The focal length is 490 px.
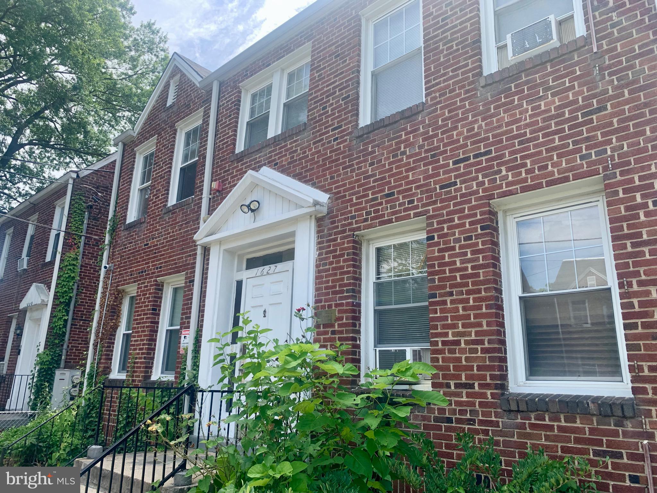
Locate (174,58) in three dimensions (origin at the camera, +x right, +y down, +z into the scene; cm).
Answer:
(-307, -375, 983)

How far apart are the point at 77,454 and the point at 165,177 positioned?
4754 millimetres

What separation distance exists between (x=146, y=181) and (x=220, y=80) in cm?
284

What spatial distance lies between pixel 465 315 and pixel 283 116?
4.30 meters

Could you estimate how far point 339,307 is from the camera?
5.40m

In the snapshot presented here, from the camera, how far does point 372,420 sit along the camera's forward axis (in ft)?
11.2

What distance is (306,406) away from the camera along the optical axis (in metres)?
3.84

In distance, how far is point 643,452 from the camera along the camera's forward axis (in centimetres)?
328

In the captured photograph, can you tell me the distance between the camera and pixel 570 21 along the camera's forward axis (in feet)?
14.9

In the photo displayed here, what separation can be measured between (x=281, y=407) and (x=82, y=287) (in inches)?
396

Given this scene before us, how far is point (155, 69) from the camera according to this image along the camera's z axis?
21922 millimetres

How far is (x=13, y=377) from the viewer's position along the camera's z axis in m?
12.6

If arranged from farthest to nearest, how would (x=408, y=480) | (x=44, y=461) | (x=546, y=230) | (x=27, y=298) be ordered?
(x=27, y=298)
(x=44, y=461)
(x=546, y=230)
(x=408, y=480)

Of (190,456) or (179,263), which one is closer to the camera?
(190,456)

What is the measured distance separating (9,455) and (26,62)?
1183 centimetres

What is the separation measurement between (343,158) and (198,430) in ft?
12.9

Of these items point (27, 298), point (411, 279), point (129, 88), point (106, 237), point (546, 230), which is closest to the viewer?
point (546, 230)

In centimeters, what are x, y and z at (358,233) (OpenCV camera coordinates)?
(33, -15, 550)

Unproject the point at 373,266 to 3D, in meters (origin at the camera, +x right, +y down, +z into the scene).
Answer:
(0.51, 0.22, 5.53)

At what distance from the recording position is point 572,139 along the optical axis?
13.6ft

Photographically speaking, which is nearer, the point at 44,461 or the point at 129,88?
the point at 44,461

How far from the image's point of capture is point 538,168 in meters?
4.28
